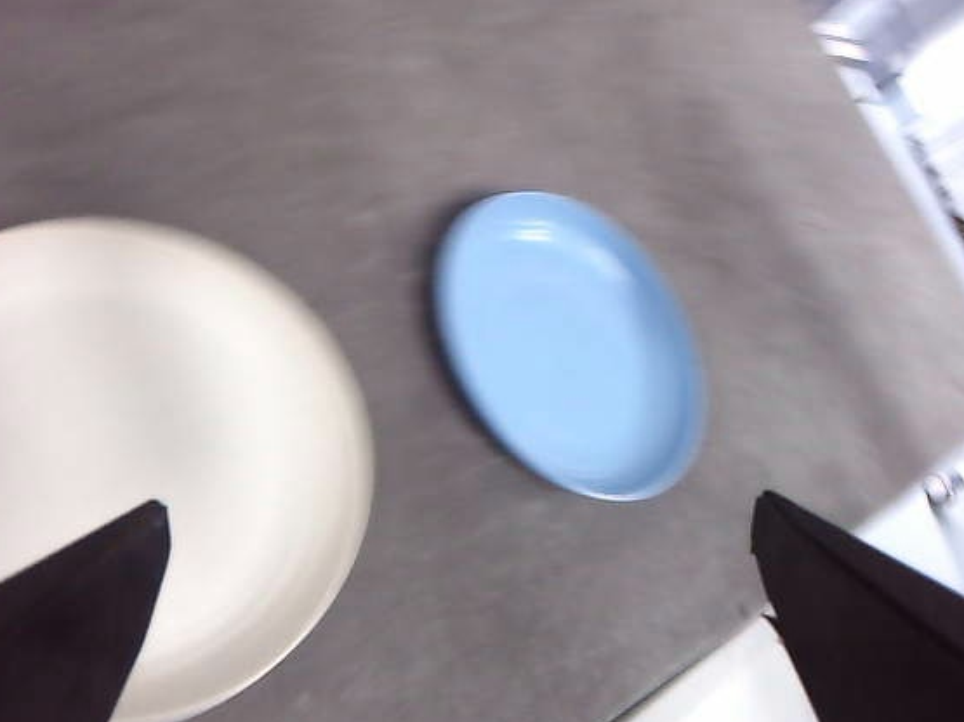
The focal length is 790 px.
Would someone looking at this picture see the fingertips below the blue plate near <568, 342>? yes
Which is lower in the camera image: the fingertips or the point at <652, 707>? the point at <652, 707>
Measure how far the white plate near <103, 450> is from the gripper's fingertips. 0.252m
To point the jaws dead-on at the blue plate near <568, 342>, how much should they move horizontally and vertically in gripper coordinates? right 0.065m and down 0.112m
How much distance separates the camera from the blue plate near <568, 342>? 0.500m
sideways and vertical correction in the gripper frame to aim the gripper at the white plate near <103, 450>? left 0.150m and down 0.090m
